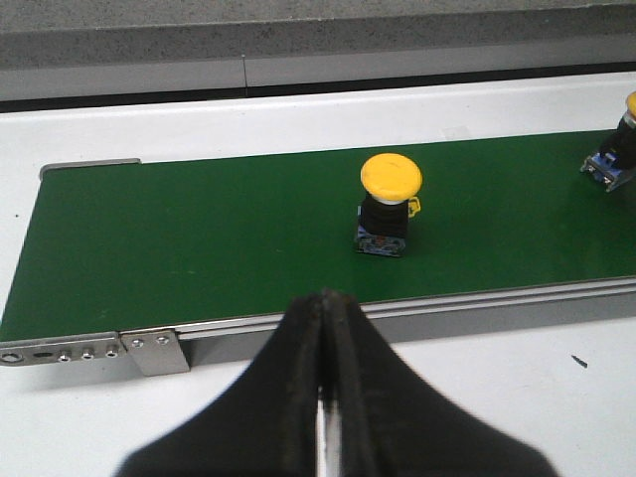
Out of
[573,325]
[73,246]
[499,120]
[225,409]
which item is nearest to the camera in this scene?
[225,409]

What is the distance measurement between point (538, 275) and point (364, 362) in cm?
29.6

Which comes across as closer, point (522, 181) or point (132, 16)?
point (522, 181)

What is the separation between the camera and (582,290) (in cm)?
34.3

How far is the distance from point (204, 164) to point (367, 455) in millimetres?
359

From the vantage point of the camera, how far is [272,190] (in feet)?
1.265

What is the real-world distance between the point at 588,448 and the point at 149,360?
12.14 inches

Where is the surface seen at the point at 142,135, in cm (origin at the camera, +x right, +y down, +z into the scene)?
(-18.4, -8.5, 51.2)

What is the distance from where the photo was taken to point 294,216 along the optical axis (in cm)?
37.0

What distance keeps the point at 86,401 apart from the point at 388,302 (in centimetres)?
22.3

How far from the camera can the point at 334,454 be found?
0.307 feet

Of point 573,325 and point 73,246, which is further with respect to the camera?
point 573,325

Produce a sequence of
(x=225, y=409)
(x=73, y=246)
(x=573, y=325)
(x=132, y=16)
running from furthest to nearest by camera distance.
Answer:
(x=132, y=16) > (x=573, y=325) > (x=73, y=246) > (x=225, y=409)

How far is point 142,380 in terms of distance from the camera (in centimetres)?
35.8

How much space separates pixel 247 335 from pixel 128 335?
0.328ft

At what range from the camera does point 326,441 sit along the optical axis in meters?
0.111

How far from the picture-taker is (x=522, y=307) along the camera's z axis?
405mm

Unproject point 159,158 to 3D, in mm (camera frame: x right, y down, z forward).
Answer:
(-161, -59, 494)

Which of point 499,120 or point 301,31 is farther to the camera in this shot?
point 499,120

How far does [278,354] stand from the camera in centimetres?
8.7

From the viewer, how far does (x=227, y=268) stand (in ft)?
1.113

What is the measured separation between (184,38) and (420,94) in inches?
10.59

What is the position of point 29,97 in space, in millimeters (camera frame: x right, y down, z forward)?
(-311, -127, 528)
